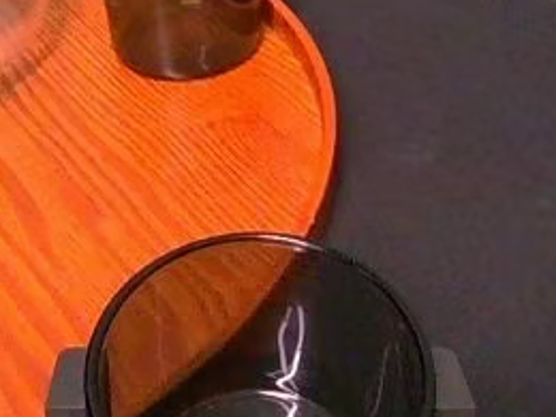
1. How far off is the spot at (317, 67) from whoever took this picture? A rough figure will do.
Approx. 13 inches.
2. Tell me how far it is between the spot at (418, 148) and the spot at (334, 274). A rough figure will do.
Approx. 5 inches.
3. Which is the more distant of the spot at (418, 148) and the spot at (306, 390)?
The spot at (418, 148).
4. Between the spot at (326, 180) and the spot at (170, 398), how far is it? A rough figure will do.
Approx. 4 inches.
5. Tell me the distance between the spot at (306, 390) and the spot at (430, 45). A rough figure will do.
Approx. 8 inches.
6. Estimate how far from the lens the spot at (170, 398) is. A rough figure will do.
Approx. 8 inches.
